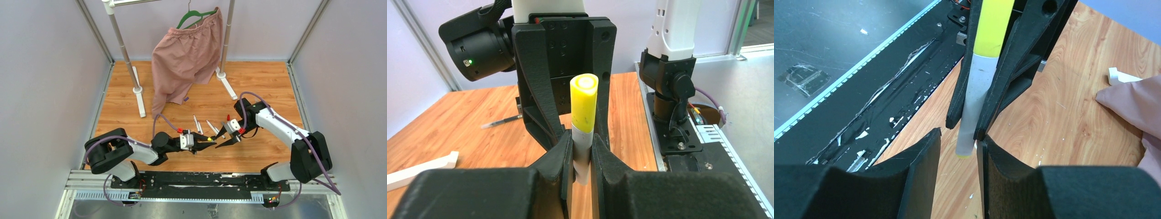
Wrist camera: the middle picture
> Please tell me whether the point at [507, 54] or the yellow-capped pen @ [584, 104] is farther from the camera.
the point at [507, 54]
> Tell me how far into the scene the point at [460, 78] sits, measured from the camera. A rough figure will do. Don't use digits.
seventy-nine centimetres
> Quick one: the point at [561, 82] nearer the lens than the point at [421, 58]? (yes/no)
yes
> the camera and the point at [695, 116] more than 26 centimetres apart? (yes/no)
yes
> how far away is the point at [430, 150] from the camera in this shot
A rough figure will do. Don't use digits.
forty-eight centimetres
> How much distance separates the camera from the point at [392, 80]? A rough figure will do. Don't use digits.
sixty centimetres
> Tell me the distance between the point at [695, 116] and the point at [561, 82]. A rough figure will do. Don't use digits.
thirty-five centimetres
